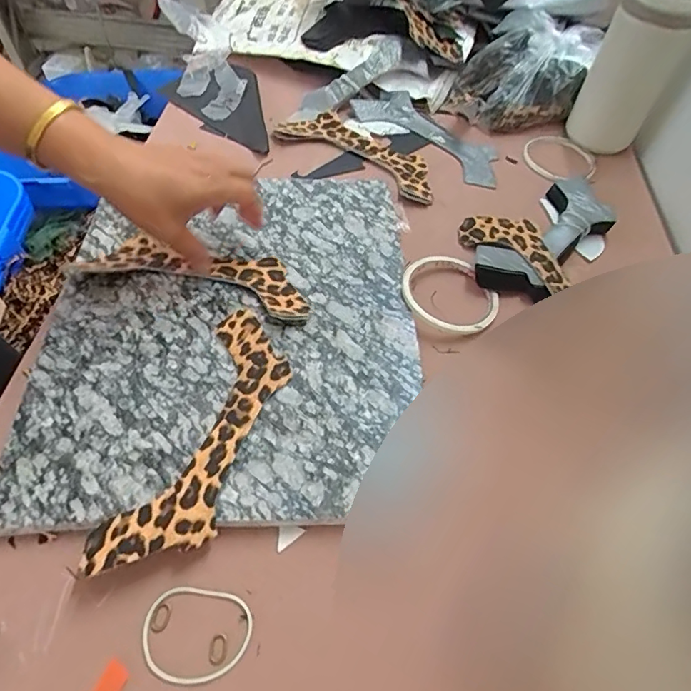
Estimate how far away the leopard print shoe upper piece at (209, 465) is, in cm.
34.9
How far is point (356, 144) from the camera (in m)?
0.570
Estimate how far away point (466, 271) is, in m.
0.440
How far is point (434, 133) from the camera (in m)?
0.597
